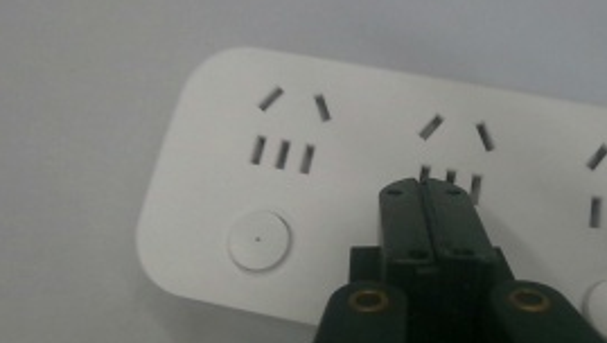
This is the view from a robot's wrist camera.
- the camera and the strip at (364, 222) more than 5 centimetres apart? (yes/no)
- yes
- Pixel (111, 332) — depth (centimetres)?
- Somewhere near 14.8 centimetres.
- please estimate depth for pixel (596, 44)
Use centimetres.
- It's roughly 15.4 centimetres from the lens.
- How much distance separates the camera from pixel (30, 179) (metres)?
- Estimated at 0.167 metres.
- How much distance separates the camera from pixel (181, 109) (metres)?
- Close to 0.133 metres.
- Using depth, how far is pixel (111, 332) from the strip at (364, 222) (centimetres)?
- They're about 8.4 centimetres apart.
